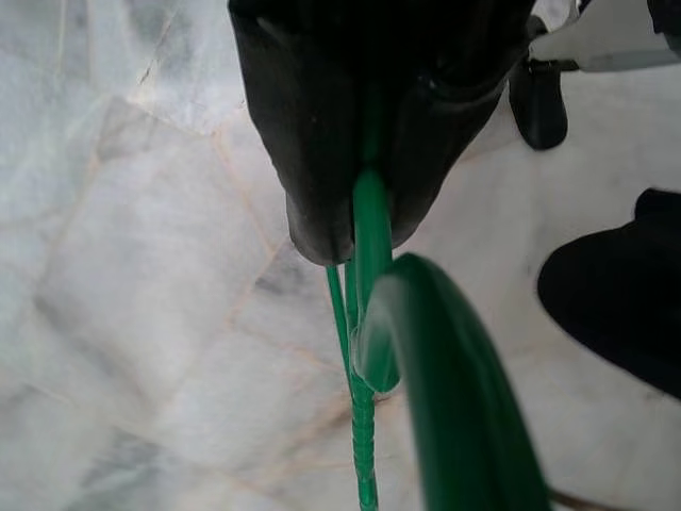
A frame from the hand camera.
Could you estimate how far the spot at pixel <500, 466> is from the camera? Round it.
about 4 cm
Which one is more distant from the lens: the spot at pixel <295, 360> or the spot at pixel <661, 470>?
the spot at pixel <661, 470>
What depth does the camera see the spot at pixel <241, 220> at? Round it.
about 65 cm
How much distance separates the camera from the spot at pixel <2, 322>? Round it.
about 66 cm
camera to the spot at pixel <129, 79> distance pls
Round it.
about 62 cm
